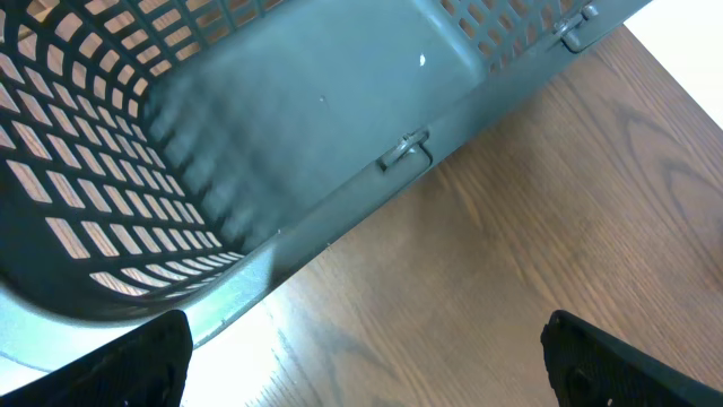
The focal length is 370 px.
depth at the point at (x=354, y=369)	15.7 in.
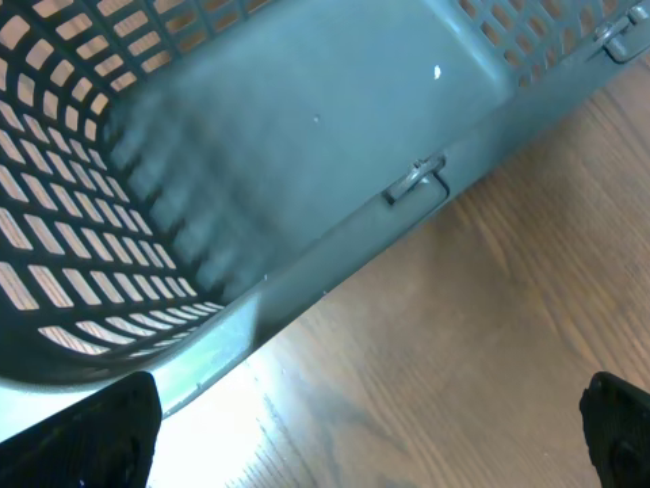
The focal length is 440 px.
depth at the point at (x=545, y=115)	6.2 in.
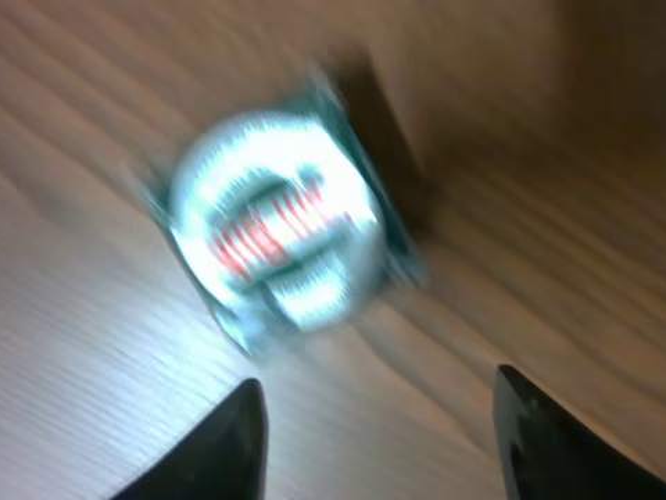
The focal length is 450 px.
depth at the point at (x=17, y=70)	6.1 in.
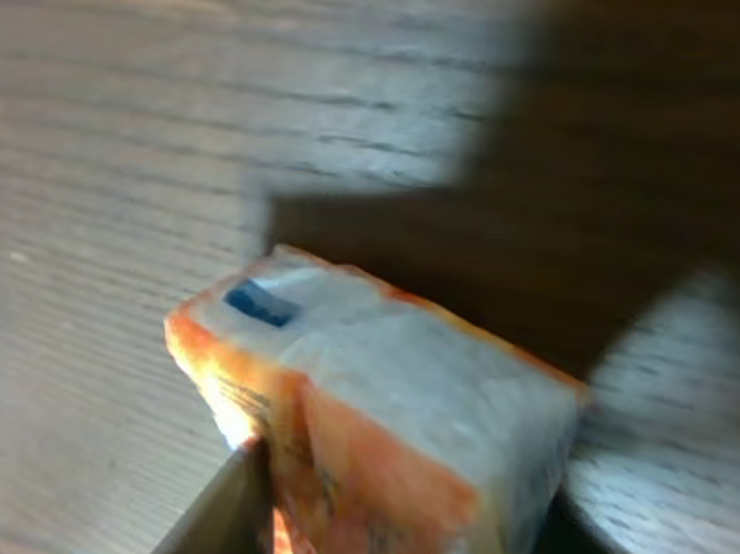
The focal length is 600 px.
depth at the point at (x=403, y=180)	3.1 in.
